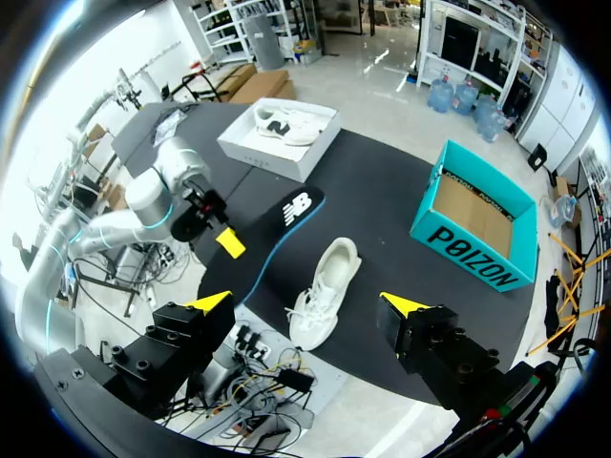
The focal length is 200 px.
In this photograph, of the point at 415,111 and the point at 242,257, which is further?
the point at 415,111

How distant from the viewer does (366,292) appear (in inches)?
19.16

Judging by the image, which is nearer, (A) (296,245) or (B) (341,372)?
(A) (296,245)

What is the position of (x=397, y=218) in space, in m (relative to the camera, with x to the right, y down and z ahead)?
(0.264, -0.020, 0.551)

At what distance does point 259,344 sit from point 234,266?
3.281 feet

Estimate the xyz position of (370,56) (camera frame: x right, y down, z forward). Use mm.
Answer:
(1136, -3003, 2544)

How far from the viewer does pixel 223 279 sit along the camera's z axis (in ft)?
0.86

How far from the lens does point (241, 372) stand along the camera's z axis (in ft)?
3.07

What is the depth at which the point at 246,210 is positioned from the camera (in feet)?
2.11

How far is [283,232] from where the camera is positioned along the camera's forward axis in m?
0.28

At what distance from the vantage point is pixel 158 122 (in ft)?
3.42

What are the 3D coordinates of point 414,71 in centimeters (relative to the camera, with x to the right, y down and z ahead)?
(168.9, -241.7, 214.5)

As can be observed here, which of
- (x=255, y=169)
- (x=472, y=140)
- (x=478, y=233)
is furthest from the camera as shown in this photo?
(x=472, y=140)

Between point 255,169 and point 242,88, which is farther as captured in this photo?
point 242,88

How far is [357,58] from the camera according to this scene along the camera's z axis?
2533mm

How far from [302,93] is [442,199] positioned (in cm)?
234.4

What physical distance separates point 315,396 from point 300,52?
4.17 metres

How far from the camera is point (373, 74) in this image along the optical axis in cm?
221.4

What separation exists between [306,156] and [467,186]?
1.857ft

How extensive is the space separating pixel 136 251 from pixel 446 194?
85.31 inches

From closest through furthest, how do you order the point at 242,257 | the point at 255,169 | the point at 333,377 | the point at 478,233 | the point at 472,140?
1. the point at 242,257
2. the point at 478,233
3. the point at 255,169
4. the point at 333,377
5. the point at 472,140

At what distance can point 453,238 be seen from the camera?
0.39 metres

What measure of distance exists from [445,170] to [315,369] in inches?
45.70
